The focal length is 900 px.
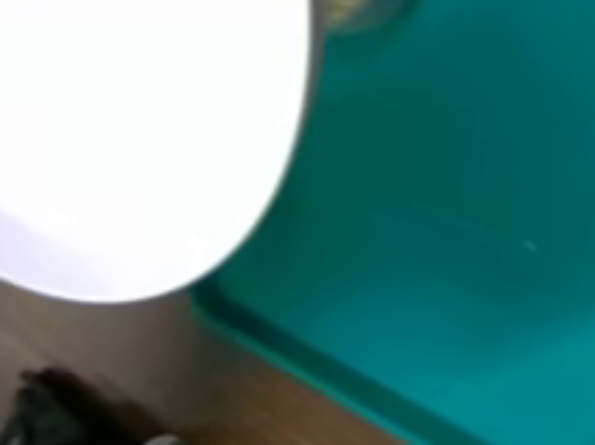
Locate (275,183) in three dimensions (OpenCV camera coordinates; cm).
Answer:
(-0.4, -0.9, 21.5)

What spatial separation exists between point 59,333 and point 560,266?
38.5 centimetres

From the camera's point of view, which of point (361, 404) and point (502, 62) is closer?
point (502, 62)

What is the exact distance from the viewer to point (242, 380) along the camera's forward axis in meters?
0.549

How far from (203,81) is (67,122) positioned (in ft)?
0.164

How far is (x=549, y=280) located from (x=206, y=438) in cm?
24.7

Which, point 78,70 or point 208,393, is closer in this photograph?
point 78,70

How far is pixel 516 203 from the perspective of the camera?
0.430 metres

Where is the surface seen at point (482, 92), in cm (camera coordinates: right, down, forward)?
(9.4, -6.6, 44.8)

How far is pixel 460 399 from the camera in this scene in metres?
0.443

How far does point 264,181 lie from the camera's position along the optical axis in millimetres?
218

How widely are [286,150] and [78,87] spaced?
0.232 ft

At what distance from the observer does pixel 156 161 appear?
0.243 m

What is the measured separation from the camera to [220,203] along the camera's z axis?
22.9 centimetres

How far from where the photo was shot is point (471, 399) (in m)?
0.439

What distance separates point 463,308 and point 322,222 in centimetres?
10.4

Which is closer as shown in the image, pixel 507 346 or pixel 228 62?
pixel 228 62

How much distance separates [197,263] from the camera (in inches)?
9.13

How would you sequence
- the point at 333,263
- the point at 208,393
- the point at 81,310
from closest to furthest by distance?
the point at 333,263 → the point at 208,393 → the point at 81,310

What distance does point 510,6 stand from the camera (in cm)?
44.0

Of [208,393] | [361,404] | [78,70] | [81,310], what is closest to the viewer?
[78,70]

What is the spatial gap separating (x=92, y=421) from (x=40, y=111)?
385 millimetres

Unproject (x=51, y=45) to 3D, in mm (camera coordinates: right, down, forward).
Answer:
(-63, -47, 253)
